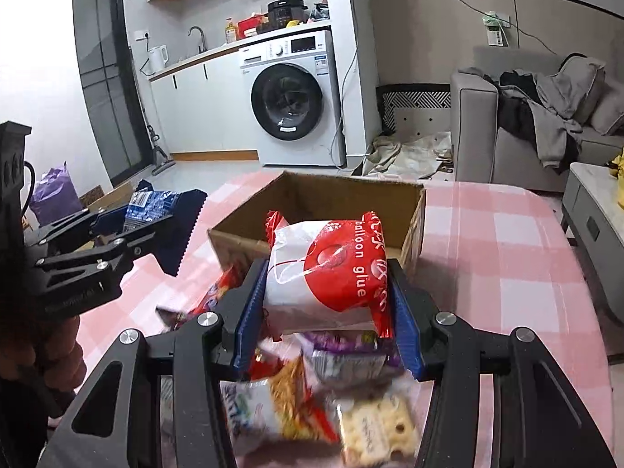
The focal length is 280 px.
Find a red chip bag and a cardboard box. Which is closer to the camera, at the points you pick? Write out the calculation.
Red chip bag: at (329, 270), depth ~ 10.2 cm
Cardboard box: at (303, 197), depth ~ 47.6 cm
Depths: 10.2 < 47.6
Answer: red chip bag
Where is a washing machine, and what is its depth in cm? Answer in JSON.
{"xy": [288, 74], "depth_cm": 191.5}
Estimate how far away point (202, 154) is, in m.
2.825
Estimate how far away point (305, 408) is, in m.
0.204
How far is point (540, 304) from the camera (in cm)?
29.0
